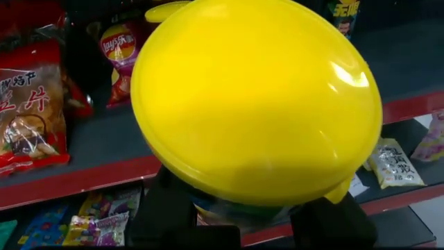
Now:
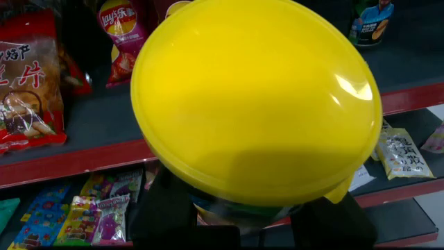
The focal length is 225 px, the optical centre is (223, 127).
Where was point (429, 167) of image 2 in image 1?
[420, 175]
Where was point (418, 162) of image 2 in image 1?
[409, 170]
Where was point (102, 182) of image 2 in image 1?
[101, 201]
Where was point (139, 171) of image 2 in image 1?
[138, 188]
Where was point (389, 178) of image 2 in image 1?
[382, 187]
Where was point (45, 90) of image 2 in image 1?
[49, 113]
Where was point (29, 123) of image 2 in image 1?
[34, 145]
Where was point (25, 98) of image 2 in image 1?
[30, 121]
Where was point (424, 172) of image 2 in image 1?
[415, 180]
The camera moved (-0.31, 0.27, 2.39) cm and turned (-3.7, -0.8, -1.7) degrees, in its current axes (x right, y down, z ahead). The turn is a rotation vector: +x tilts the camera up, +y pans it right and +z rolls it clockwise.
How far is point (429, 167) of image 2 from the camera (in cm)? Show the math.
Match in image 1: (420, 175)
Lens distortion: small
Without the rotation = (420, 175) rotated by (3.7, 0.8, 1.7) degrees = (422, 166)
Shift in x = 422 - 429 = -7 px, too small to triangulate
Depth: about 70.8 cm
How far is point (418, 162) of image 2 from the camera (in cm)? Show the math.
Match in image 1: (409, 170)
Lens distortion: small
Without the rotation = (409, 170) rotated by (3.7, 0.8, 1.7) degrees = (411, 161)
Shift in x = 411 - 418 = -7 px, too small to triangulate
Depth: about 70.6 cm
